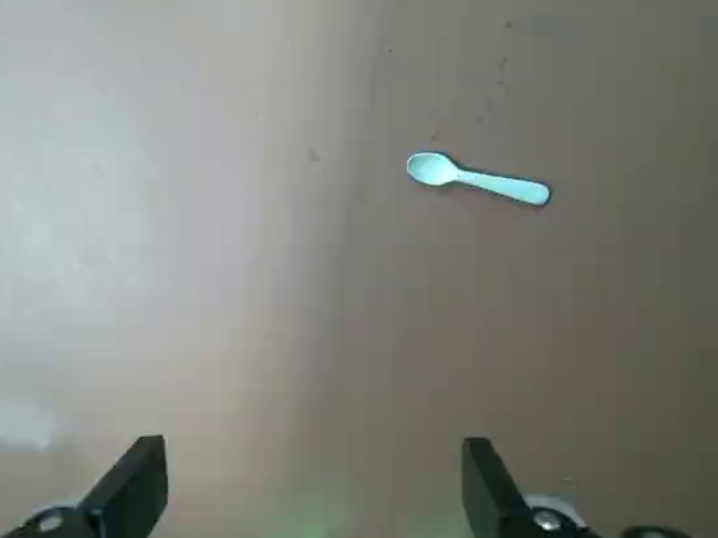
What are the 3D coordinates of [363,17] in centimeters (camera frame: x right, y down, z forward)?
(0.5, -26.0, 51.6)

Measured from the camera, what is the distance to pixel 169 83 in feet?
1.77

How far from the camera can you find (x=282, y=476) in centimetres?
65.6

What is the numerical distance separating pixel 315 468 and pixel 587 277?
40.9 centimetres

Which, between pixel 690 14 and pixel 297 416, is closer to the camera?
pixel 690 14

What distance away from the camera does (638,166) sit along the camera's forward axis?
54.2 cm

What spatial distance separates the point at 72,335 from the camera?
2.025 ft

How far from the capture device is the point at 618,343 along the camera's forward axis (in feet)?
1.95

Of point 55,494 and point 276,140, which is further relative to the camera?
point 55,494

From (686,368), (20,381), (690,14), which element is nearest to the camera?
(690,14)

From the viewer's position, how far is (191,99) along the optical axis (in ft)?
1.78

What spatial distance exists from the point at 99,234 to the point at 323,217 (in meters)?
0.27

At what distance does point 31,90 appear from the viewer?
0.55 meters

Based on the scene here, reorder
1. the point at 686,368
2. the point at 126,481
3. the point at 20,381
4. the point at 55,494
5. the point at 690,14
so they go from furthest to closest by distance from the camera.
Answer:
the point at 55,494
the point at 20,381
the point at 686,368
the point at 690,14
the point at 126,481

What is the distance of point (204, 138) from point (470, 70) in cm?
29.4

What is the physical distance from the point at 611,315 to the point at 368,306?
280 mm

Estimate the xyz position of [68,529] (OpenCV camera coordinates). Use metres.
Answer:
(-0.055, 0.049, 0.093)

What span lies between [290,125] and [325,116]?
4.0 centimetres

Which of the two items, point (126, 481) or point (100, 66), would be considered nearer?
point (126, 481)

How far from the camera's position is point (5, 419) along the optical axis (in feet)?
2.14

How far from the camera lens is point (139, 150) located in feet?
1.83

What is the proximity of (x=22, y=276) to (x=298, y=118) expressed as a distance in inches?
15.32

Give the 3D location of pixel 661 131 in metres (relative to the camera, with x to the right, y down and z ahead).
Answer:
(0.318, -0.144, 0.532)
